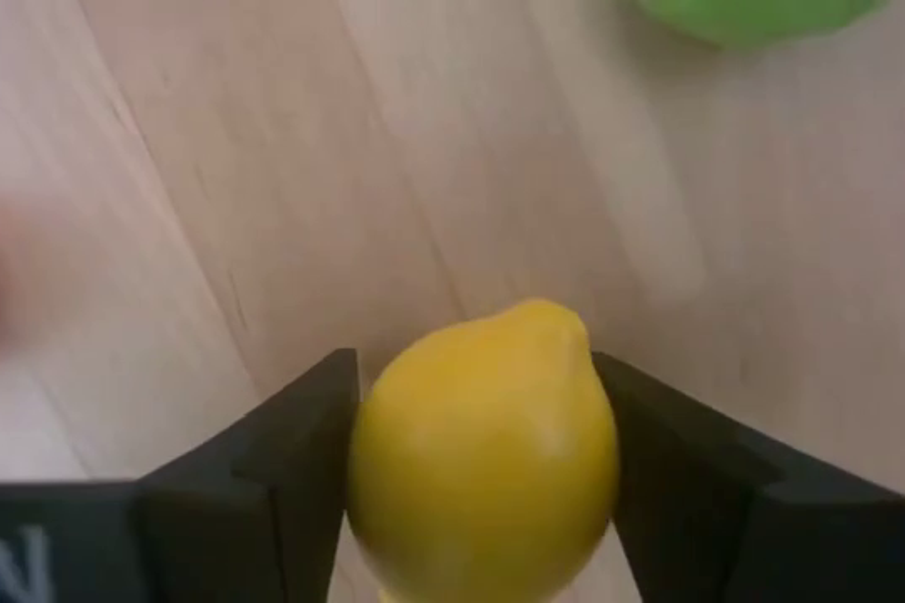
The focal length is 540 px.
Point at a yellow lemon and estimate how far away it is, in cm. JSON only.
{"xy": [486, 451], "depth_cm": 7.2}
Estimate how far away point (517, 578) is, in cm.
7.3
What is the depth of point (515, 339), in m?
0.081
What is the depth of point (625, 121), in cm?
9.7
